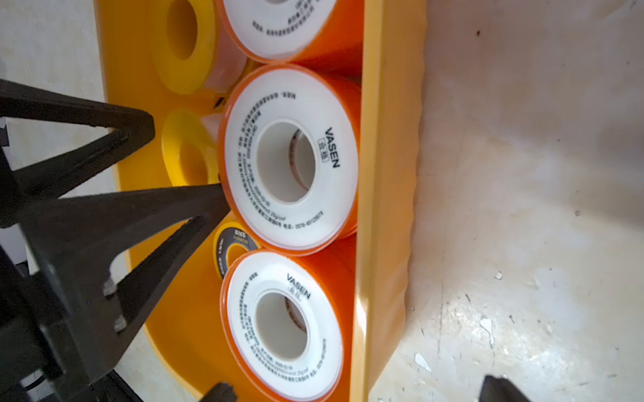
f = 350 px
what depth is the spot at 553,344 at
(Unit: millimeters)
about 138 millimeters
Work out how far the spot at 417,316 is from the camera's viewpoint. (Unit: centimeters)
about 17.8 centimeters
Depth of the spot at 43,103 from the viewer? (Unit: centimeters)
about 16.6 centimeters
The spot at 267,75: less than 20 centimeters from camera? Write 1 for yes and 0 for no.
1
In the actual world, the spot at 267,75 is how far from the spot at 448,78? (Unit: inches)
about 3.1 inches
